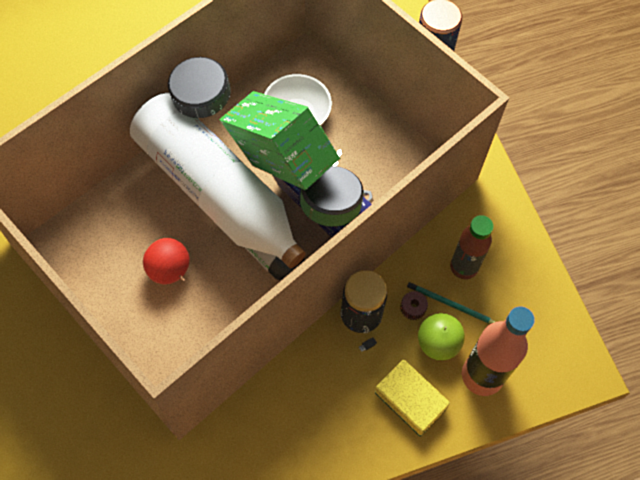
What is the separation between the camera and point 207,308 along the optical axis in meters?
1.227

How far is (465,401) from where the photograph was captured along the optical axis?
1180mm

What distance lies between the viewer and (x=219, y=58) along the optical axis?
130.9 centimetres

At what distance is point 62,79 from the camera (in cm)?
139.5

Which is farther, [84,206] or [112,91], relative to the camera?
[84,206]

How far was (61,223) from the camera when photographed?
1.280 metres

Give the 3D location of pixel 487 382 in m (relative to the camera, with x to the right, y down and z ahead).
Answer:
(0.222, 0.189, 1.127)

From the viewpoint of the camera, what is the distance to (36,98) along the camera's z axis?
1.378 metres

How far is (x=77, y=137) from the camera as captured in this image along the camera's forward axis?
1.190 meters

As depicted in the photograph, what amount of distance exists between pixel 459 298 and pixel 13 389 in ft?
2.109

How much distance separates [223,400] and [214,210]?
261mm

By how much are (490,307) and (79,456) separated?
610mm

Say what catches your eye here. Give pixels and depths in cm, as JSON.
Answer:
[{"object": "can", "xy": [333, 198], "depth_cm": 113.7}, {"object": "gear", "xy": [411, 310], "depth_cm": 121.5}]

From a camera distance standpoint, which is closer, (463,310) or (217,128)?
(463,310)

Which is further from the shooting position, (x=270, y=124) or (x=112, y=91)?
(x=112, y=91)

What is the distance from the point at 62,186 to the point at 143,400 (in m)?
0.337

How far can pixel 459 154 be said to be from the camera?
1152 mm

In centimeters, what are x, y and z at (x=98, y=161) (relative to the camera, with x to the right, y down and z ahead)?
(-33.1, -11.7, 126.9)
